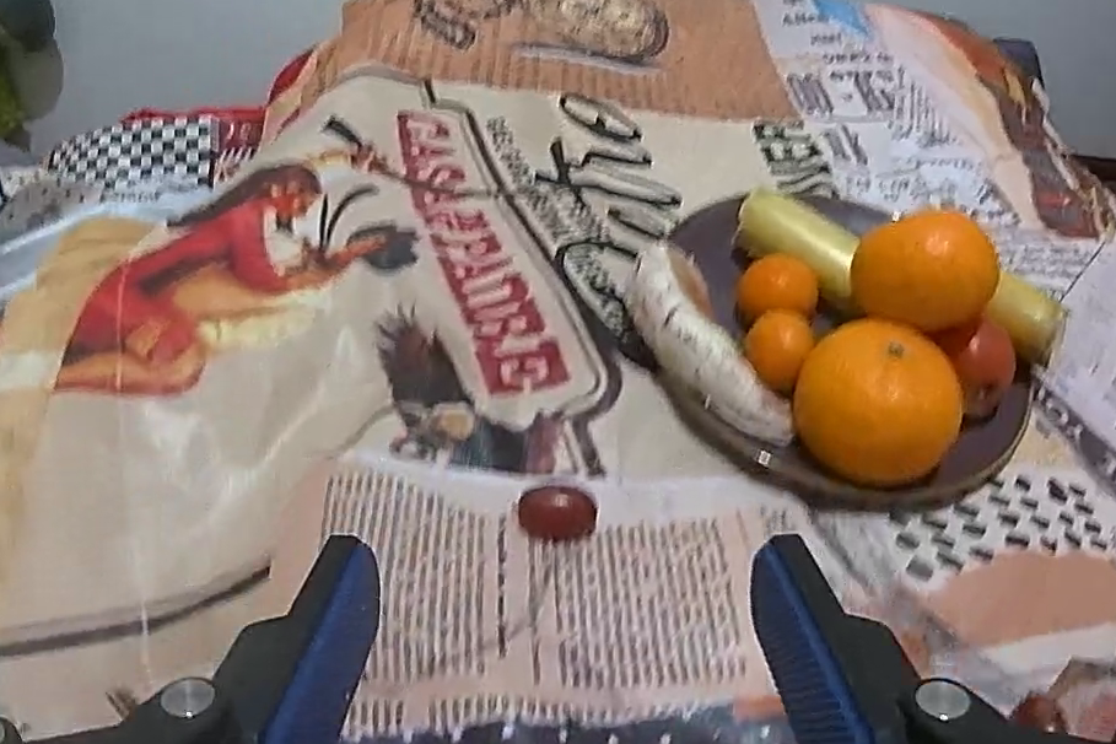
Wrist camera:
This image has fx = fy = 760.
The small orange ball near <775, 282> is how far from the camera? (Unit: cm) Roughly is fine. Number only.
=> 33
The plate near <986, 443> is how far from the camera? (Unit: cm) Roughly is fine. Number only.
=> 29
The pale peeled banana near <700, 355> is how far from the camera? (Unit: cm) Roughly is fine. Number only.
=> 29
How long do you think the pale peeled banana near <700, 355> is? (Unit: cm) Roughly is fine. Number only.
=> 9
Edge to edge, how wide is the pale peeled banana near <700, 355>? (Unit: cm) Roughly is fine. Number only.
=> 3
